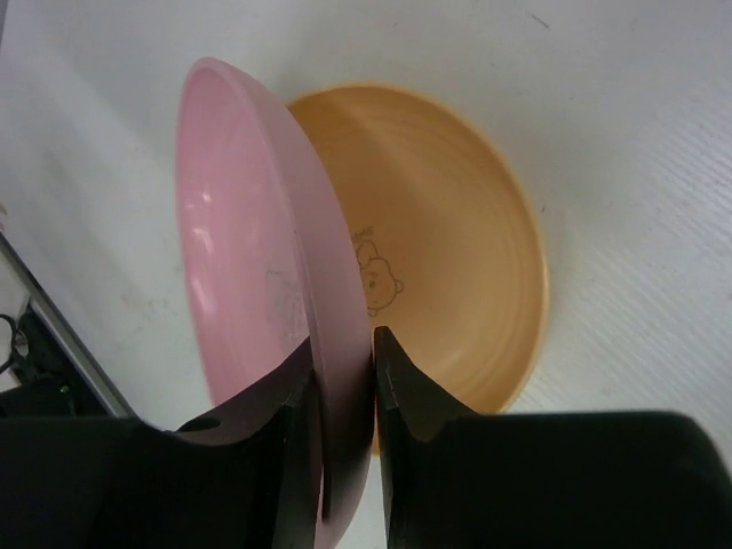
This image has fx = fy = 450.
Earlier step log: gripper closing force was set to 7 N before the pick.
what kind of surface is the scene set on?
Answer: It's a plain white or light grey flat surface, like a tabletop.
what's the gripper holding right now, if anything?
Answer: a pink plate, by its rim
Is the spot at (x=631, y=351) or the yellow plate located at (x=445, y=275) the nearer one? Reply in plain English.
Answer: It looks like the spot at (x=631, y=351) is nearer.
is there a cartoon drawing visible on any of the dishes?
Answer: Yes, a cartoon line drawing is visible.
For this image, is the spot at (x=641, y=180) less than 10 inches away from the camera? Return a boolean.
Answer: True
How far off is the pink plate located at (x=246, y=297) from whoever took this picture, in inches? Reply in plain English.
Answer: Its depth is about 8.8 inches.
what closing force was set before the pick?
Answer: The closing force was set to 7 N.
